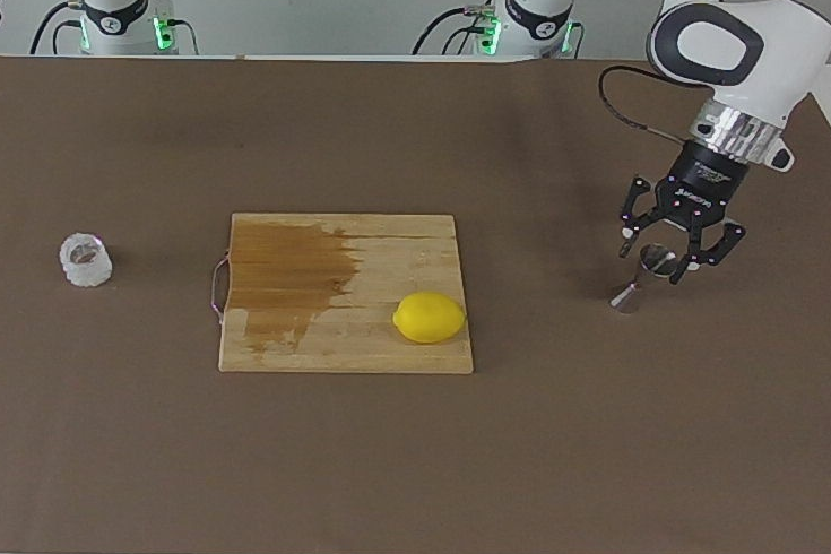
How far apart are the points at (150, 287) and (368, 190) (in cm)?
35.7
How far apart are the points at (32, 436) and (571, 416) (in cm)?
67.1
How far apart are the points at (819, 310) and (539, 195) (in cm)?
40.4
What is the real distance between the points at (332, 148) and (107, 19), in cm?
50.7
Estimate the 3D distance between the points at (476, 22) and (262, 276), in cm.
78.9
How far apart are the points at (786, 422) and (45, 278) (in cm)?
99.4
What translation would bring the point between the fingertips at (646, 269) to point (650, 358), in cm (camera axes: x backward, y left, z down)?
-2.4, -1.8, 12.1
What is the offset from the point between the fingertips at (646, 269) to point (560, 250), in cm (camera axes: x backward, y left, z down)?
-12.3, 6.7, -1.3
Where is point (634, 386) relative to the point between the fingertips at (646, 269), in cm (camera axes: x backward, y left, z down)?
-0.2, 1.3, 15.1
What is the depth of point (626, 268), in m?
0.996
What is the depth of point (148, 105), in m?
1.178
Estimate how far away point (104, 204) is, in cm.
105.8
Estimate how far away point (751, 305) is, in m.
0.971
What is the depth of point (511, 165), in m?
1.113
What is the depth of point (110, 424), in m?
0.860
